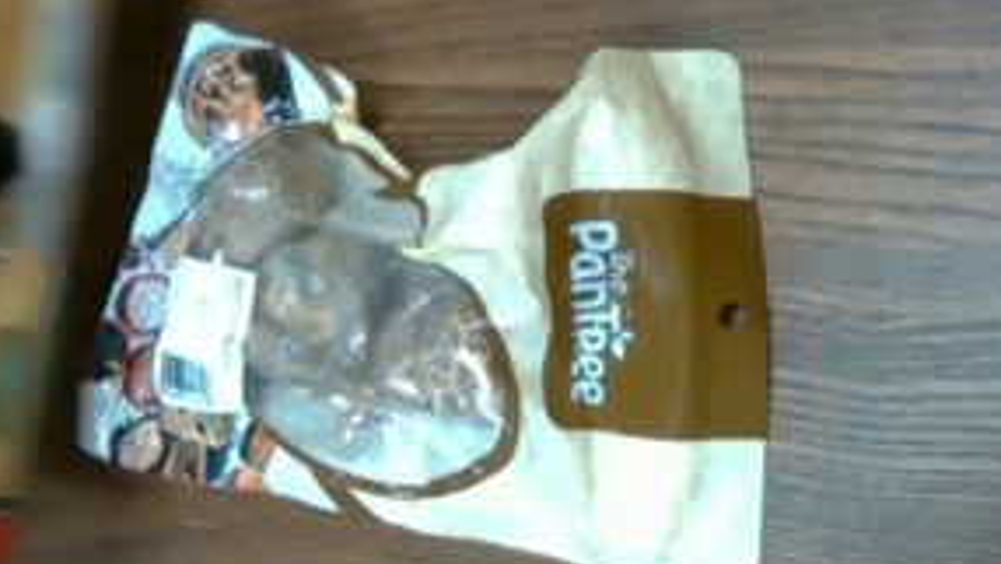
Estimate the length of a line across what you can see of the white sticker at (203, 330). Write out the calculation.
Actual size ≈ 4.8 cm
Endpoints: (196, 412), (210, 262)
Size in pixels = √((210 − 196)² + (412 − 262)²) = 151 px
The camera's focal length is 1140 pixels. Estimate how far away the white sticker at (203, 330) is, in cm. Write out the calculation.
Depth = focal length × actual size ÷ size in pixels = 1140 × 4.8 ÷ 151 = 36.2 cm
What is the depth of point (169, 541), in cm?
41.4
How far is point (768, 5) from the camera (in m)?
0.326
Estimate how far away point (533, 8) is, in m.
0.356
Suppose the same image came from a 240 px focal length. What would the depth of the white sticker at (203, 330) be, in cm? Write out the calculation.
Depth = focal length × actual size ÷ size in pixels = 240 × 4.8 ÷ 151 = 7.6 cm
